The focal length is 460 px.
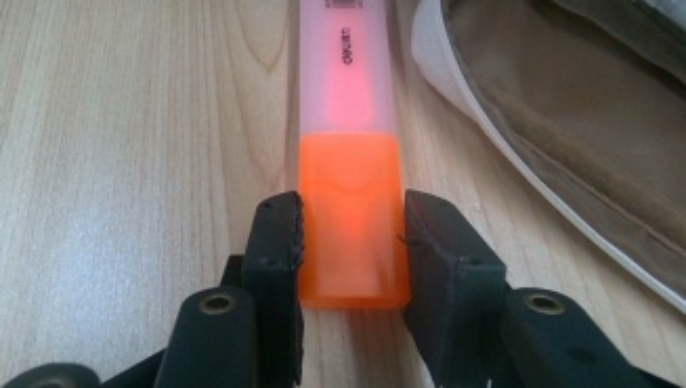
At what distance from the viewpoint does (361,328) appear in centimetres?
10.8

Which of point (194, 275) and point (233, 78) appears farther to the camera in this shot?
point (233, 78)

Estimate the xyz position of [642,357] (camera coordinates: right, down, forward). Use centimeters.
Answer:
(6.9, 3.8, 10.8)

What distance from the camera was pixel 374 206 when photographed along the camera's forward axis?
0.089m

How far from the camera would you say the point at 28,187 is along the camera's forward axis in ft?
0.391

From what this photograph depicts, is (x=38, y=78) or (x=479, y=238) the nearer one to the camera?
(x=479, y=238)

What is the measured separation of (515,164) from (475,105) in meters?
0.019

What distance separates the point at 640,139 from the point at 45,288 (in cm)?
16.2

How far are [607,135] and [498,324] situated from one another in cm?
8.4

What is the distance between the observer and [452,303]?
70 mm

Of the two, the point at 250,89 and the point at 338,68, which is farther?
the point at 250,89

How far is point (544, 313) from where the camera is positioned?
67 millimetres

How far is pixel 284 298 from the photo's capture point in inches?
2.71

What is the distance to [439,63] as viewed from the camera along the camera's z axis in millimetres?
118

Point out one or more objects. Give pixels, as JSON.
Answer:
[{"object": "pen", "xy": [676, 5]}]

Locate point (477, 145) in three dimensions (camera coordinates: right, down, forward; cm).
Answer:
(3.7, -1.3, 13.0)

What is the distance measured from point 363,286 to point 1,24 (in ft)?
0.493

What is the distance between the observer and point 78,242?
0.113 metres
